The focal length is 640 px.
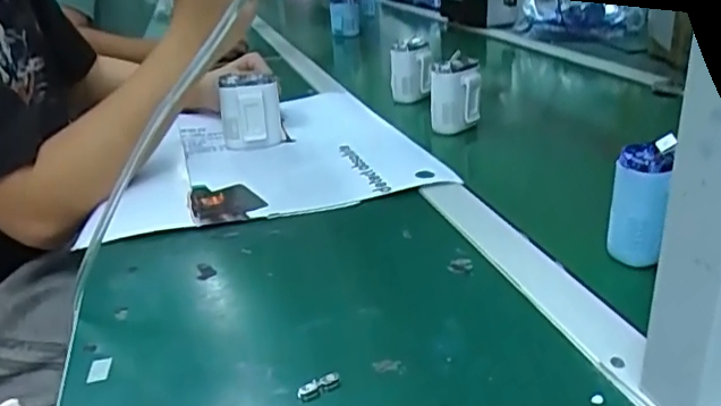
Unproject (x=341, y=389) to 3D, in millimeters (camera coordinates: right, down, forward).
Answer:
(-10, 105, 360)

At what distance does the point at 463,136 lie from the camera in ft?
2.538

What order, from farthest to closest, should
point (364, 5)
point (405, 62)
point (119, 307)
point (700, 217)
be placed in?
point (364, 5) → point (405, 62) → point (119, 307) → point (700, 217)

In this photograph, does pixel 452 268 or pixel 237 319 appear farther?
pixel 452 268

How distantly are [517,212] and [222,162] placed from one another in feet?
3.075

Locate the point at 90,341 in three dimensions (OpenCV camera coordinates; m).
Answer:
(-0.178, 0.091, 0.421)

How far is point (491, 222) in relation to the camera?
2.176 ft

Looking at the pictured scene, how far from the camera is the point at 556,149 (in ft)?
4.664

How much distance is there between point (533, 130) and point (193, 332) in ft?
3.674

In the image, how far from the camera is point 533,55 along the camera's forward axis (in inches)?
51.73

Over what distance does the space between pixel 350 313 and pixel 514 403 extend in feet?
0.426

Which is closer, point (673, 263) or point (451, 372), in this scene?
point (673, 263)

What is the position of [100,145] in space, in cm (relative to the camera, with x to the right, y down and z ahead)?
(-25.0, -5.5, 61.4)

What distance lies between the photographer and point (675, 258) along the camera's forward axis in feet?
0.972

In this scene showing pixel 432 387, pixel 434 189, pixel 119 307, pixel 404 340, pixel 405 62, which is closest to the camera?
pixel 432 387

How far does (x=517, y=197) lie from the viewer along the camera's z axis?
1.499 meters

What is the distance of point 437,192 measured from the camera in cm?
61.1

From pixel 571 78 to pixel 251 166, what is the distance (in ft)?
2.521

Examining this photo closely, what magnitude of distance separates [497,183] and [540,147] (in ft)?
0.421

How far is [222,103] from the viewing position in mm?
715

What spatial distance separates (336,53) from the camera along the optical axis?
141.0 centimetres

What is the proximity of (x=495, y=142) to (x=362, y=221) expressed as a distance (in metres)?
0.923

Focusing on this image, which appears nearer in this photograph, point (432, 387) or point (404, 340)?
point (432, 387)
